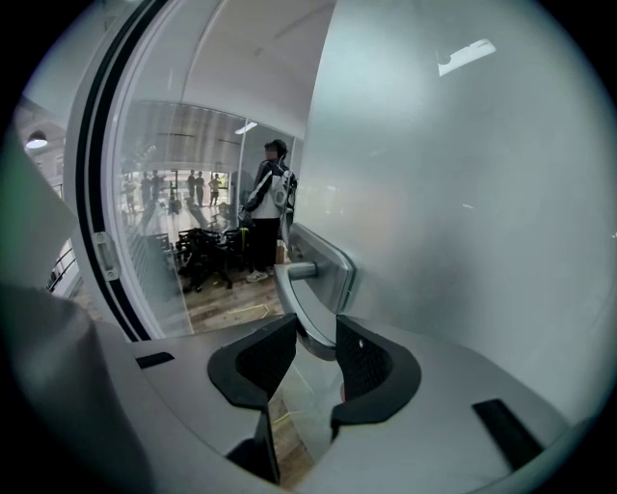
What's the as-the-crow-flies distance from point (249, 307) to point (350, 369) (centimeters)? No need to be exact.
That's roughly 138 centimeters.
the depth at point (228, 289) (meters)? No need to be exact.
Point (228, 289) sits about 1.36 meters away.
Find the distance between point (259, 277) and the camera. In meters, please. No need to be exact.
Depth: 1.64 meters.
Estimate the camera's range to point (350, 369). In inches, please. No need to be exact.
Its depth is about 3 inches.
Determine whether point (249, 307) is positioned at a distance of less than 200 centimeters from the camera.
Yep.
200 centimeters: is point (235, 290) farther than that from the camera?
Nope.
